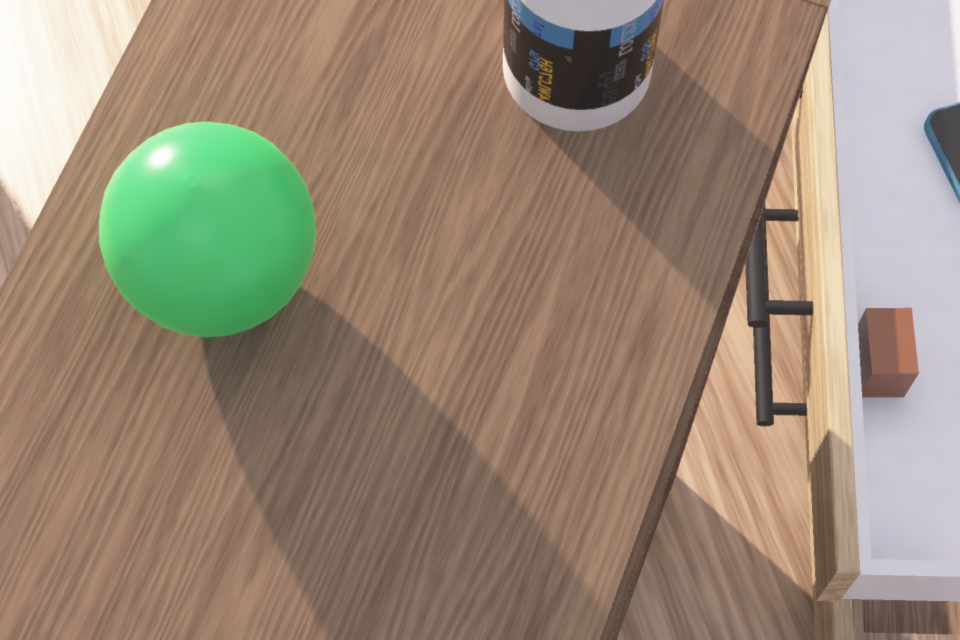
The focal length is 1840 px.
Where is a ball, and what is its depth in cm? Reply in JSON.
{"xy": [207, 229], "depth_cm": 54.3}
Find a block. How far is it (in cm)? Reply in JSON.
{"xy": [887, 352], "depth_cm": 97.7}
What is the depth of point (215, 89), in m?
0.633
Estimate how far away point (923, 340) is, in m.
1.020
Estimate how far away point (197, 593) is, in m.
0.566
